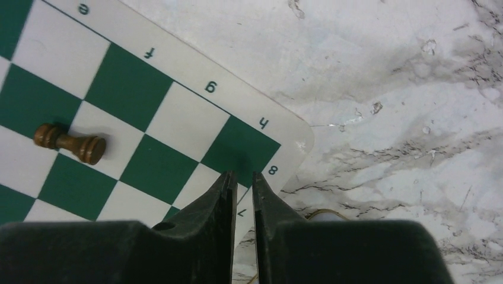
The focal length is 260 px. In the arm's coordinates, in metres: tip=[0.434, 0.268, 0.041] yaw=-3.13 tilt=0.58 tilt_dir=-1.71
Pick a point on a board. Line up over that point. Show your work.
Board: pixel (102, 76)
Where the gripper would land: (242, 164)
Offset right in the picture: about -0.075 m
Offset up in the picture: about 0.057 m
Picture right, in the arm's axes = (cos(yaw), sin(yaw)) = (cos(-3.13), sin(-3.13)) = (-1.000, -0.012)
Picture up, in the arm's axes = (-sin(yaw), cos(yaw)) = (0.012, -1.000)
Move = offset right * picture right + offset up * picture up = -0.075 * (-1.000, -0.012) + 0.057 * (0.012, -1.000) = (0.076, -0.056) m
Goal = tip + move = (0.434, 0.268) + (0.076, -0.056) = (0.510, 0.212) m
Distance to move = sqrt(0.076^2 + (-0.056)^2) = 0.094 m
Lined up before moving (within 0.02 m)? 0.094 >= 0.02, so no
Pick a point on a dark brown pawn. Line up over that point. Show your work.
Dark brown pawn: pixel (51, 138)
Where the gripper would land: (242, 164)
Offset right in the picture: about -0.103 m
Offset up in the picture: about 0.026 m
Picture right, in the arm's axes = (cos(yaw), sin(yaw)) = (cos(-3.13), sin(-3.13)) = (-1.000, -0.012)
Picture up, in the arm's axes = (-sin(yaw), cos(yaw)) = (0.012, -1.000)
Move = offset right * picture right + offset up * picture up = -0.103 * (-1.000, -0.012) + 0.026 * (0.012, -1.000) = (0.103, -0.025) m
Goal = tip + move = (0.434, 0.268) + (0.103, -0.025) = (0.537, 0.243) m
Distance to move = sqrt(0.103^2 + (-0.025)^2) = 0.106 m
Lined up before moving (within 0.02 m)? 0.106 >= 0.02, so no
